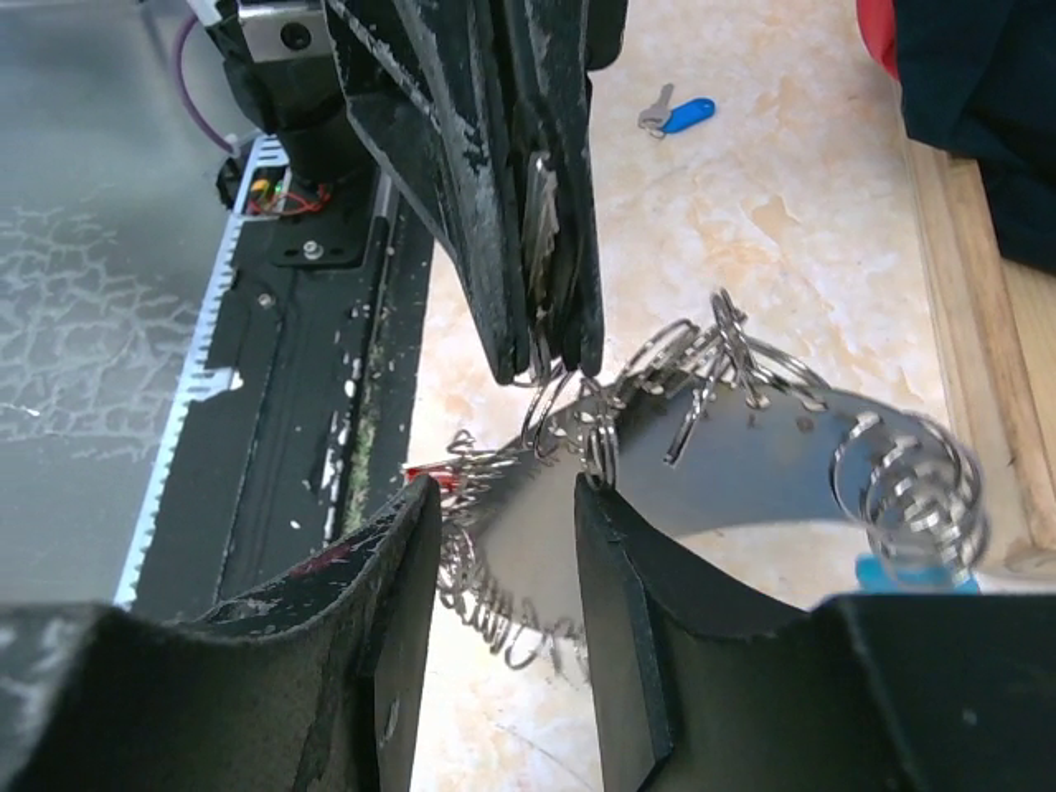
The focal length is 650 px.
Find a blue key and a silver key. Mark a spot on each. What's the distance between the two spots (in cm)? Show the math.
Blue key: pixel (695, 111), depth: about 49.9 cm
Silver key: pixel (654, 116), depth: about 50.5 cm
Gap in the image plane: about 3.1 cm
Depth gap = 50.5 - 49.9 = 0.6 cm
Straight-line distance = sqrt(gap in the image plane^2 + depth gap^2) = sqrt(3.1^2 + 0.6^2) = 3.2 cm
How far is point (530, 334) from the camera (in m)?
0.093
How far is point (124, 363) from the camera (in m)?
0.455
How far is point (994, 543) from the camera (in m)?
0.324
